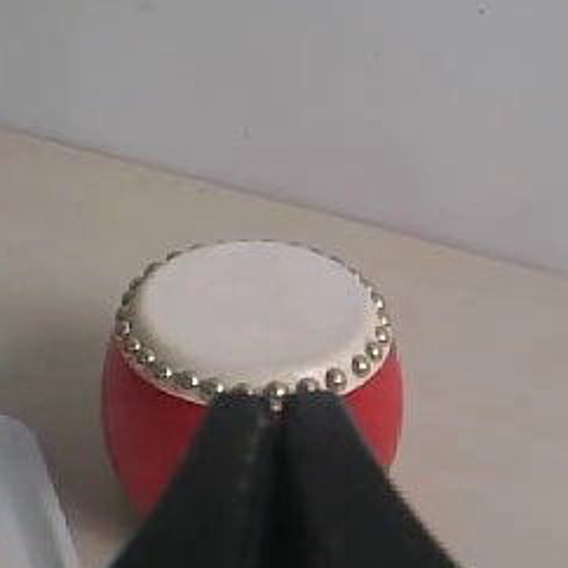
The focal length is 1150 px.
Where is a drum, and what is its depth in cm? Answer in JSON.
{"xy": [278, 320], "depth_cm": 50.9}
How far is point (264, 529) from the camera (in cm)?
9.0
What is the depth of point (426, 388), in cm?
62.5
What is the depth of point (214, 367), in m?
0.479
